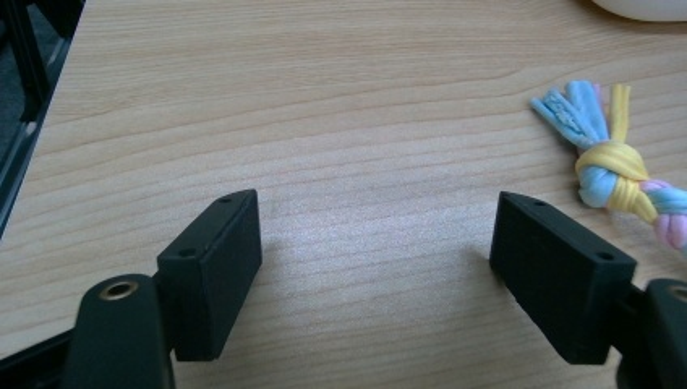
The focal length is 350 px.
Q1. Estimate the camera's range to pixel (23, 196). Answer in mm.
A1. 115

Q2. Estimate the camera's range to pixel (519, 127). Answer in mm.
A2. 130

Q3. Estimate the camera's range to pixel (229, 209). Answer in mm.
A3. 79

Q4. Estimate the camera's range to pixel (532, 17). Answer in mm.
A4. 162

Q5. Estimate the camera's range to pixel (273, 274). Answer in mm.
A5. 103

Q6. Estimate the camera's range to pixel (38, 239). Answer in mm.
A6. 107

